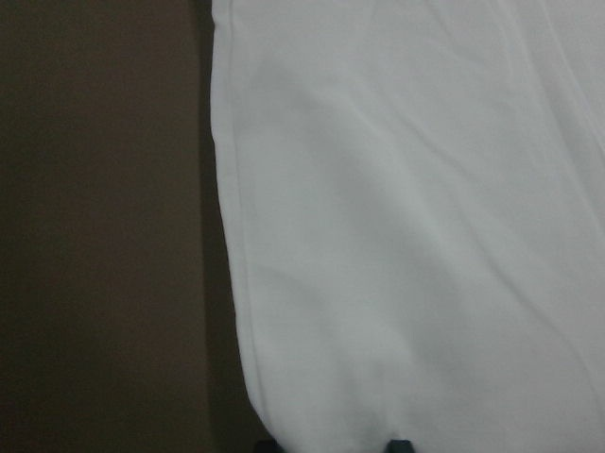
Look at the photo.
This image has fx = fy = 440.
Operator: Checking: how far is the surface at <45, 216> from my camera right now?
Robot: 16.2cm
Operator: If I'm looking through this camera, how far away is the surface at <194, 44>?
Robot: 19.1cm
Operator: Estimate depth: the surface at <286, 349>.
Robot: 16.1cm
